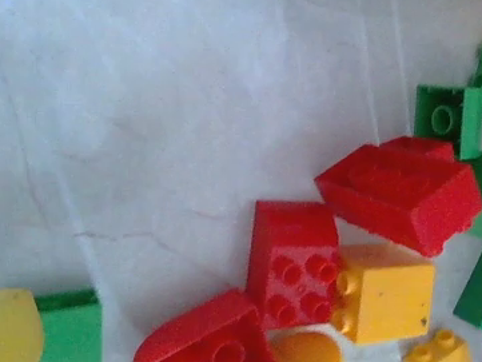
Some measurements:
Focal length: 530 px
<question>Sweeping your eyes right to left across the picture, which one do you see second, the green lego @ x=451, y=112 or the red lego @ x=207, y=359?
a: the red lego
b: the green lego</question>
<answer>a: the red lego</answer>
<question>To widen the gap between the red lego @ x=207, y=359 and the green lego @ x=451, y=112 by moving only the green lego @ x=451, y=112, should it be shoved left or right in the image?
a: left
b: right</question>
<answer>b: right</answer>
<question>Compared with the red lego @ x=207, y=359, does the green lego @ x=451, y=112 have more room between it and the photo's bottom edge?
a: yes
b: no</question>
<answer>a: yes</answer>
